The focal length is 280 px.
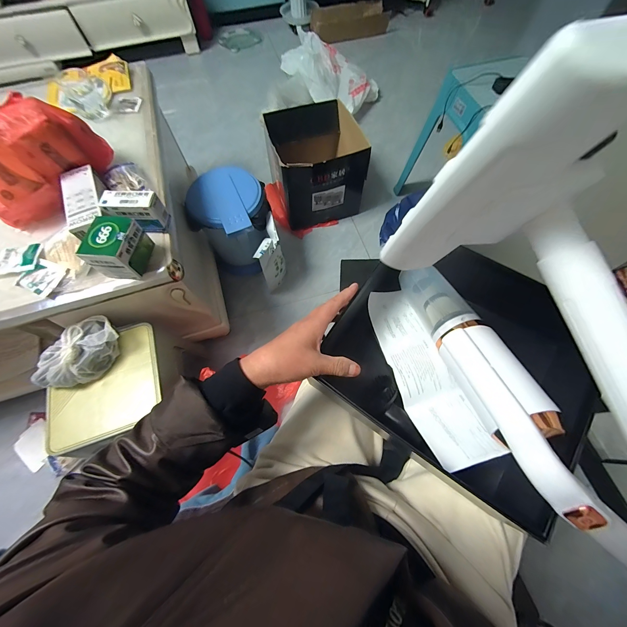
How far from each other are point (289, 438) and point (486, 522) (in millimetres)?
286

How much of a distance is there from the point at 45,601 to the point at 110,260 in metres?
0.489

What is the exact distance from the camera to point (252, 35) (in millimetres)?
1845

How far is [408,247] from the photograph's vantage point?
0.258m

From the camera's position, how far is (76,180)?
575 millimetres

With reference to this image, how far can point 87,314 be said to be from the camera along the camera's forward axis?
0.630 metres

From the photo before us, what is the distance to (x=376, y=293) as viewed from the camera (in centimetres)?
47.4

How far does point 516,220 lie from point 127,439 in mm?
420

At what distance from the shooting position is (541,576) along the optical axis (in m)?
0.738

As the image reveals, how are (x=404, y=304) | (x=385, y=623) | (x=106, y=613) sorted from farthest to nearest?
1. (x=404, y=304)
2. (x=385, y=623)
3. (x=106, y=613)

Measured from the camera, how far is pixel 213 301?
0.916 m

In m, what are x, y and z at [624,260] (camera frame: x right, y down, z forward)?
(0.640, -0.108, 0.575)

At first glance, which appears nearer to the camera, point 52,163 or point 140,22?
point 52,163

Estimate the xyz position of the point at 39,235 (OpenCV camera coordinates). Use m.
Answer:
(-0.603, -0.171, 0.614)

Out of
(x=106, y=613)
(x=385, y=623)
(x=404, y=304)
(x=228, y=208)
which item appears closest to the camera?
(x=106, y=613)

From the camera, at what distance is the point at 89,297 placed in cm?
55.6

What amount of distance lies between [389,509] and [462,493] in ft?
0.341

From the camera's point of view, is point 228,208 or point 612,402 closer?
point 612,402

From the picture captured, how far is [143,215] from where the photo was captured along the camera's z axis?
54.6 cm

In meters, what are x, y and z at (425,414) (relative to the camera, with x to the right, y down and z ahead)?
(0.155, 0.139, 0.386)

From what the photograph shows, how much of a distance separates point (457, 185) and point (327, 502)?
362 millimetres

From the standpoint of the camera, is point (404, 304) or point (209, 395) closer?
point (209, 395)

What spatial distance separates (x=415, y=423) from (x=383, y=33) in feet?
7.987
